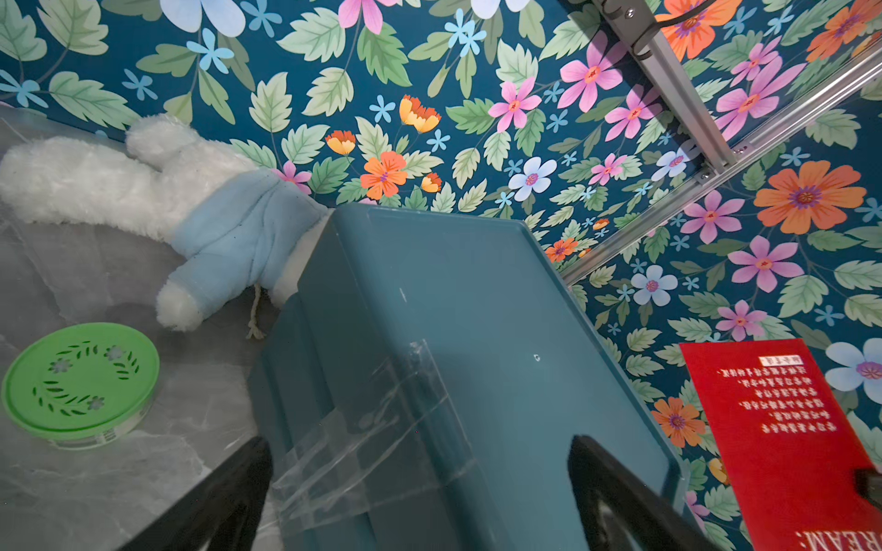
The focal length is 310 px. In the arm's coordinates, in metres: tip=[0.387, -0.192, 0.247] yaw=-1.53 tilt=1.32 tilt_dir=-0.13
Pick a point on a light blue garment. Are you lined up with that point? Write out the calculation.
Light blue garment: pixel (237, 238)
Spot straight below the gripper: (408, 461)
Offset right in the image: about -0.104 m
Offset up in the image: about 0.188 m
Image right, in the arm's axes = (cos(yaw), sin(yaw)) = (cos(-1.53), sin(-1.53)) = (0.041, -0.999)
Image up, in the arm's axes = (-sin(yaw), cos(yaw)) = (0.999, 0.041)
Move = offset right * image right + offset up * image up = -0.104 * (0.041, -0.999) + 0.188 * (0.999, 0.041) = (0.184, 0.112) m
Goal = tip + move = (0.387, -0.192) + (0.184, 0.112) = (0.571, -0.080) m
Length of the move = sqrt(0.184^2 + 0.112^2) = 0.215 m
Lined up (within 0.02 m)? 0.215 >= 0.02, so no
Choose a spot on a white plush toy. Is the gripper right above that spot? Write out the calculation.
White plush toy: pixel (194, 198)
Spot straight below the gripper: (408, 461)
Offset right in the image: about -0.147 m
Offset up in the image: about 0.205 m
Image right, in the arm's axes = (cos(yaw), sin(yaw)) = (cos(-1.53), sin(-1.53)) = (0.041, -0.999)
Image up, in the arm's axes = (-sin(yaw), cos(yaw)) = (0.999, 0.041)
Move = offset right * image right + offset up * image up = -0.147 * (0.041, -0.999) + 0.205 * (0.999, 0.041) = (0.199, 0.155) m
Goal = tip + move = (0.387, -0.192) + (0.199, 0.155) = (0.586, -0.037) m
Length of the move = sqrt(0.199^2 + 0.155^2) = 0.252 m
Lined up (within 0.02 m)? 0.252 >= 0.02, so no
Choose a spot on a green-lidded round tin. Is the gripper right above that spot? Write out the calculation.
Green-lidded round tin: pixel (81, 381)
Spot straight below the gripper: (408, 461)
Offset right in the image: about -0.138 m
Offset up in the image: about 0.062 m
Image right, in the arm's axes = (cos(yaw), sin(yaw)) = (cos(-1.53), sin(-1.53)) = (0.041, -0.999)
Image up, in the arm's axes = (-sin(yaw), cos(yaw)) = (0.999, 0.041)
Move = offset right * image right + offset up * image up = -0.138 * (0.041, -0.999) + 0.062 * (0.999, 0.041) = (0.056, 0.140) m
Goal = tip + move = (0.387, -0.192) + (0.056, 0.140) = (0.443, -0.052) m
Length of the move = sqrt(0.056^2 + 0.140^2) = 0.151 m
Lined up (within 0.02 m)? 0.151 >= 0.02, so no
